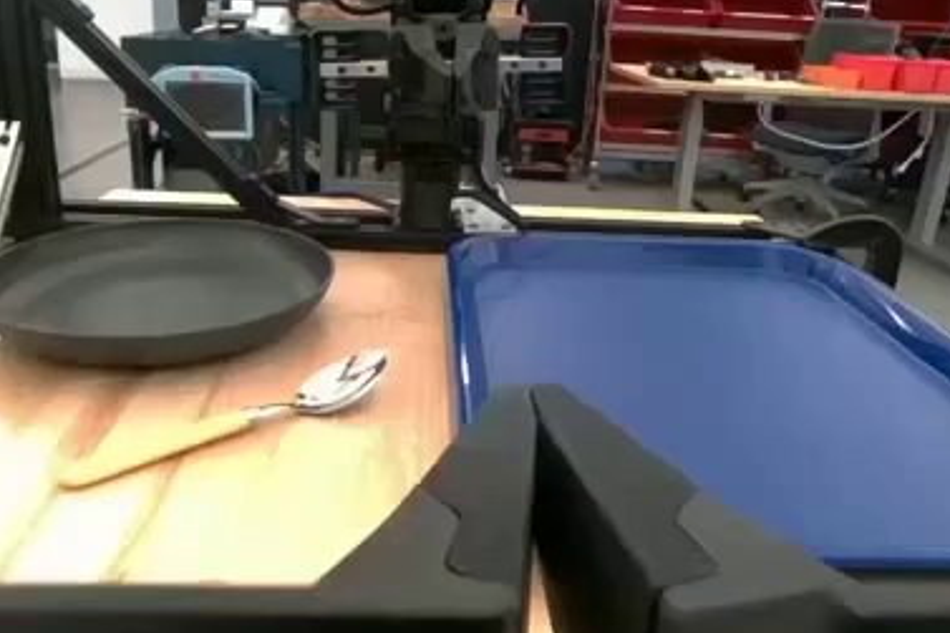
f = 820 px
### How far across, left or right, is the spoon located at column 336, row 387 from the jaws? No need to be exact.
7 cm left

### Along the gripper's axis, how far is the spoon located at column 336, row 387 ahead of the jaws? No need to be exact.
33 cm

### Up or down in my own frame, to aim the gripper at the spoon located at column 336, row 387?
down

